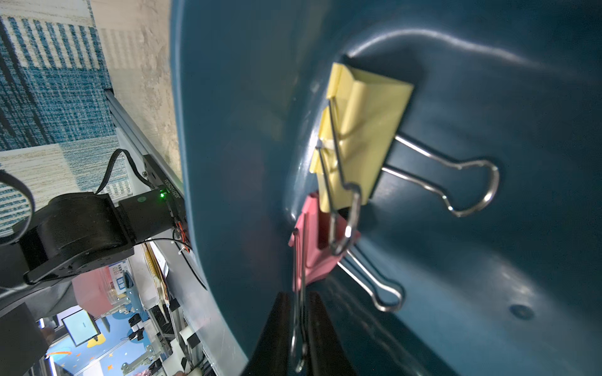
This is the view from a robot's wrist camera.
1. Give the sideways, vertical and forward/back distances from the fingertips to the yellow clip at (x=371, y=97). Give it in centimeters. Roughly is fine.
To get to the yellow clip at (x=371, y=97): 2 cm to the right, 8 cm up and 1 cm forward.
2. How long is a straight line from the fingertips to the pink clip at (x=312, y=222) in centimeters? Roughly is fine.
The gap is 4 cm.
